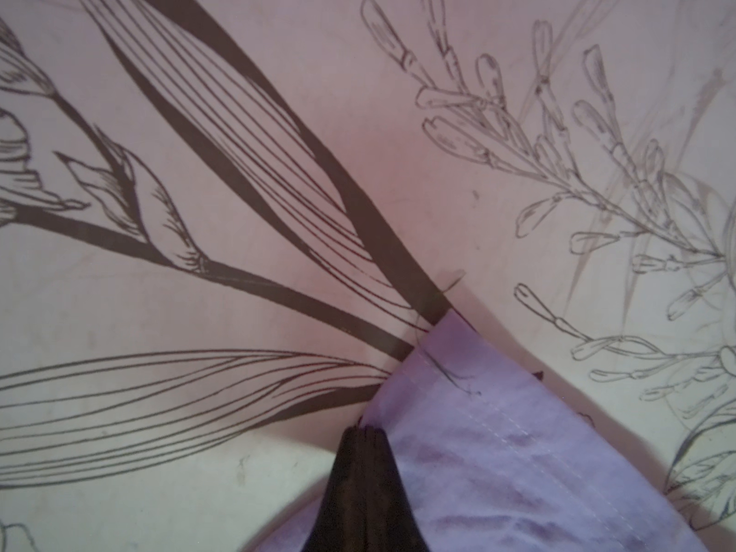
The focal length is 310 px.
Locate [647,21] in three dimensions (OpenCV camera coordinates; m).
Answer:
(0.080, -0.068, 0.087)

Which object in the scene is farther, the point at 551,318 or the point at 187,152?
the point at 551,318

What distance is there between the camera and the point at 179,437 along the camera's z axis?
0.292 feet

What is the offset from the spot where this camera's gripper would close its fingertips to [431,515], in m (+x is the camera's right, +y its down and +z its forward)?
(0.021, 0.023, 0.004)

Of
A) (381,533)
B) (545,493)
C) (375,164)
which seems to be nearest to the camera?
(381,533)

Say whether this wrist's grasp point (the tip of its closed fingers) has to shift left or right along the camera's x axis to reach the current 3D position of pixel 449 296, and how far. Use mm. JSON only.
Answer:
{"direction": "right", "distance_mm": 25}

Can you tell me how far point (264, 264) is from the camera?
0.084 m

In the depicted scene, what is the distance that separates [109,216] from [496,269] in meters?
0.105

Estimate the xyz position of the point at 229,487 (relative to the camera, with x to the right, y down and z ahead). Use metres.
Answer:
(-0.041, 0.059, 0.094)

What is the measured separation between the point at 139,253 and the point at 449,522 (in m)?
0.119

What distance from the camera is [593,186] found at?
0.093 meters

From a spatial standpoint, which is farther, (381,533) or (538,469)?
(538,469)

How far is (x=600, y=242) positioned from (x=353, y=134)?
8.2 centimetres

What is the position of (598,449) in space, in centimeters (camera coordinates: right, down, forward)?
(7.6, 5.3, 10.3)

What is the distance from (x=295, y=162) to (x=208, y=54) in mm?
31

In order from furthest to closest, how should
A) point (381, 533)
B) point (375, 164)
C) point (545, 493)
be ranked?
point (545, 493), point (375, 164), point (381, 533)

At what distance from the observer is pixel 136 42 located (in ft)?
0.236

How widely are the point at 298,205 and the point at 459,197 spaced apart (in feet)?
0.148

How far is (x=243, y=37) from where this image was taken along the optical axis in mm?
75

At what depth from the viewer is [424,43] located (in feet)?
0.263

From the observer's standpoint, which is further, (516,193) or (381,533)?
(516,193)

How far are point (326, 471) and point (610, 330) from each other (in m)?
0.101

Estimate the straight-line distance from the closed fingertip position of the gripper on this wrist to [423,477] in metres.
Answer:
0.020

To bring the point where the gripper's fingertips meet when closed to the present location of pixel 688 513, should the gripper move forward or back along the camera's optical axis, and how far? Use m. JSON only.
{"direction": "forward", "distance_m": 0.024}

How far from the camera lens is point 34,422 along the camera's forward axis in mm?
83

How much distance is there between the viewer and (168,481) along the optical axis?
3.57 inches

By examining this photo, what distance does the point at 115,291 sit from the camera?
3.16 inches
